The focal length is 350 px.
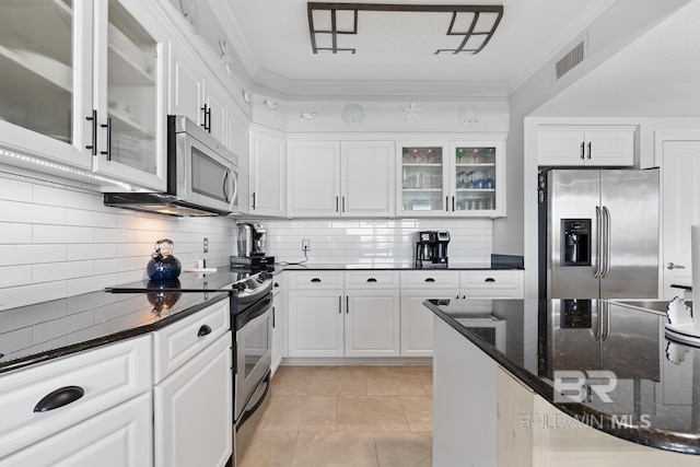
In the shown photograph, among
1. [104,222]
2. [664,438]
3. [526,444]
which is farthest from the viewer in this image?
[104,222]

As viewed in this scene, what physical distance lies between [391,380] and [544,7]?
2.90m

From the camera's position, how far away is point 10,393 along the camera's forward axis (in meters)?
0.71

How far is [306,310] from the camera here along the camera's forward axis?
3225 mm

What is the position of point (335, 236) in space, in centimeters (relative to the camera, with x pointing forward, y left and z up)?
(375, 16, -3)

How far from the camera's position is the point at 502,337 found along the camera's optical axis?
3.11 feet

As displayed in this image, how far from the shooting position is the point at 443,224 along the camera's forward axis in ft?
12.3

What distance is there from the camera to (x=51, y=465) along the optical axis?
0.79 metres

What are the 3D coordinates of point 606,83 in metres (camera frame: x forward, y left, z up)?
(2.47, -1.79, 1.04)

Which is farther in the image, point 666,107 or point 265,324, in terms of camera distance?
point 666,107

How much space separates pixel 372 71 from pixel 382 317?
87.4 inches

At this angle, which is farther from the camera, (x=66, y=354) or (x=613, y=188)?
(x=613, y=188)

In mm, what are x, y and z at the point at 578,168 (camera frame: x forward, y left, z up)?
(3266, -2103, 595)

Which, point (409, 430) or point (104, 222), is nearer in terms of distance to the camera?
point (104, 222)

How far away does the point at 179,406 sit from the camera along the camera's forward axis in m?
1.25

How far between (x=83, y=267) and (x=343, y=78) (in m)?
2.64

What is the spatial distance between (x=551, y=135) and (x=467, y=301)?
8.00 ft

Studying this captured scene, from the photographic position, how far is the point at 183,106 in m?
1.87

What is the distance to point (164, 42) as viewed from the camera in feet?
5.44

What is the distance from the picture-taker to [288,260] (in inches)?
146

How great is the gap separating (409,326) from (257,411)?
1.53 m

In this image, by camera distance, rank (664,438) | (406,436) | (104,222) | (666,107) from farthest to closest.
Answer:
(666,107)
(406,436)
(104,222)
(664,438)

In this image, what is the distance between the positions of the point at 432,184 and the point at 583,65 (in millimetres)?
1516
